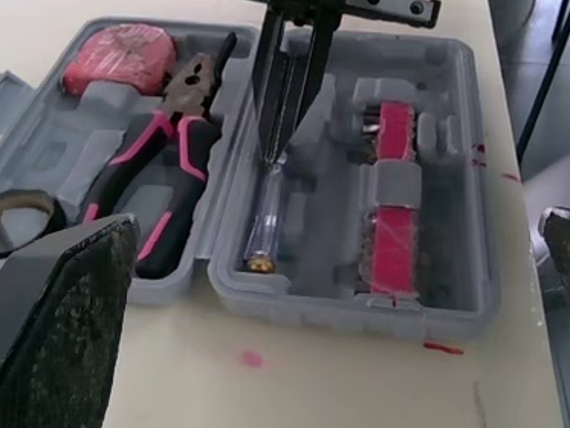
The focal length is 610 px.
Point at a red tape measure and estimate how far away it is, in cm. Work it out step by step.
Position in the image: (115, 58)
Edges: (70, 60), (174, 58)
Span in the image = sqrt((174 - 70)^2 + (60 - 58)^2) = 104 px
True span: about 5.8 cm
Distance = focal length * true span / span in the image = 610 * 5.8 / 104 = 34.0 cm
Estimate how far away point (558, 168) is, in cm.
48.7
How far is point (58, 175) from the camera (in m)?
0.293
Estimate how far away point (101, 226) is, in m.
0.090
